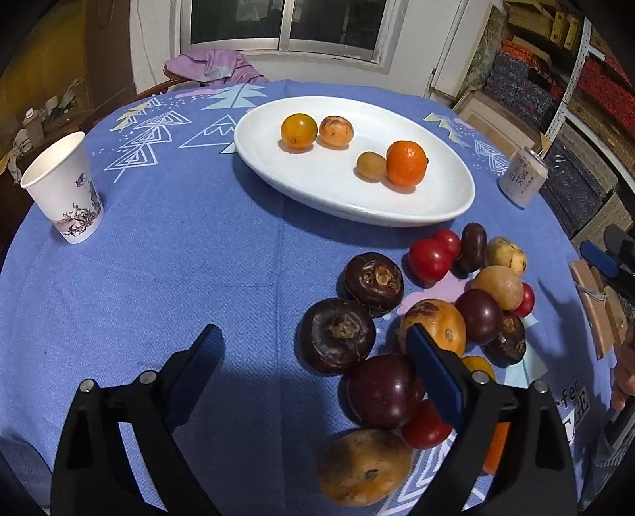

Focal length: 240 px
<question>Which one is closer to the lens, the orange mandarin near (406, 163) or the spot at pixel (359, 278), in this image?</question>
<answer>The spot at pixel (359, 278)</answer>
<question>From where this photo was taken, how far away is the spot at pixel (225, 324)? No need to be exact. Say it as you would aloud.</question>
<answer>Five inches</answer>
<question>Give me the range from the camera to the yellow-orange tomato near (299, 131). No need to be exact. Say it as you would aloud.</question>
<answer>Nine inches</answer>
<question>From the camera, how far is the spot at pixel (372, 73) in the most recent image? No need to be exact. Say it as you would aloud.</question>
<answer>Forty-one inches</answer>
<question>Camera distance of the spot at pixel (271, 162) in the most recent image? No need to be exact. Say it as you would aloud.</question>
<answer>Eight inches</answer>
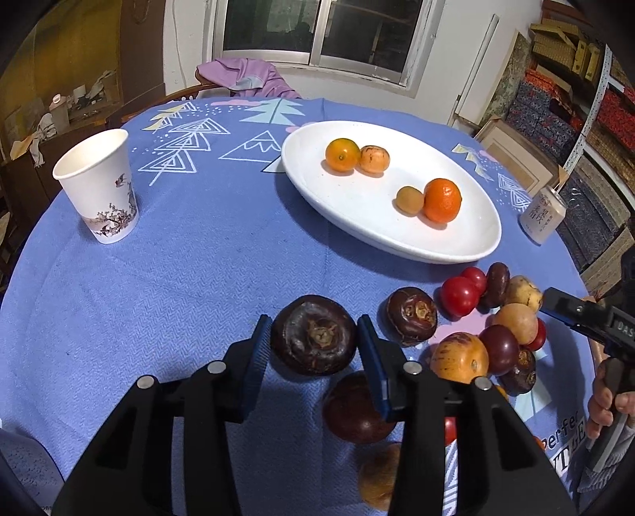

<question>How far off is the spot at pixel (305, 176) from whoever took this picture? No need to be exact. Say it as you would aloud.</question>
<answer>Nine inches</answer>
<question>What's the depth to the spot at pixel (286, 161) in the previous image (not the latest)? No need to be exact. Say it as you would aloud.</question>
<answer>Nine inches</answer>
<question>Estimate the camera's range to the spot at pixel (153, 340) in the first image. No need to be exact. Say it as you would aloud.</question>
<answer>Five inches</answer>
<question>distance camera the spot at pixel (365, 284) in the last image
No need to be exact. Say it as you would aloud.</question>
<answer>Seven inches</answer>
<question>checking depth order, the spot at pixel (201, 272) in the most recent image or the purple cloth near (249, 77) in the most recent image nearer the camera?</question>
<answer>The spot at pixel (201, 272) in the most recent image</answer>
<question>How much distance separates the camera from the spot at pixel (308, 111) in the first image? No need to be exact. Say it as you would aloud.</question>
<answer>Eleven inches</answer>
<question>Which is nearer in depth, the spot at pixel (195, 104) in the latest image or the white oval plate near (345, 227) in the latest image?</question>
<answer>The white oval plate near (345, 227) in the latest image</answer>
